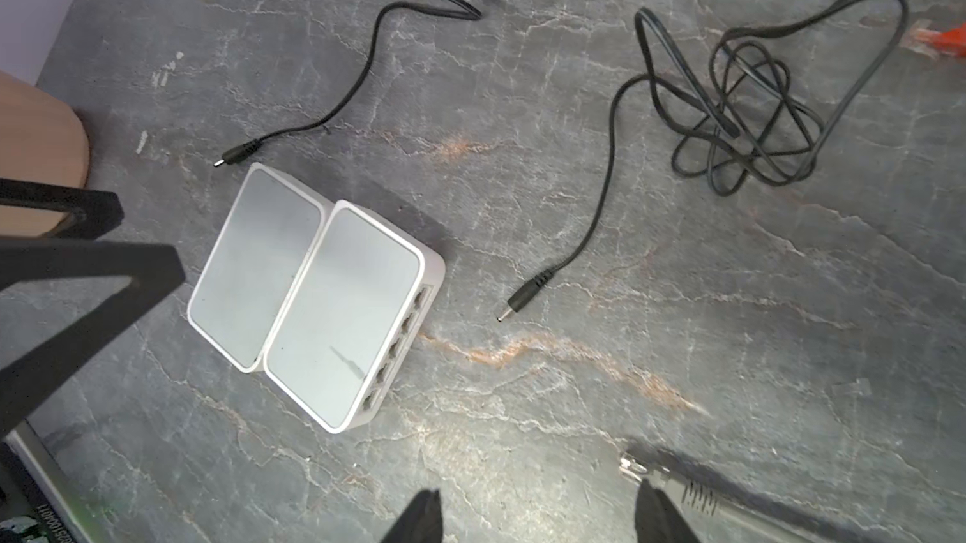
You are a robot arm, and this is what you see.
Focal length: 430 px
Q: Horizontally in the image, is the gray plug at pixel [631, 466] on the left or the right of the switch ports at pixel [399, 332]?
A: Right.
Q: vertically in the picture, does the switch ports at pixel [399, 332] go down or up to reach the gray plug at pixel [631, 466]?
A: Down.
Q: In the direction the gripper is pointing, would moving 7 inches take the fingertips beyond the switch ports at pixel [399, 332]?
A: Yep.
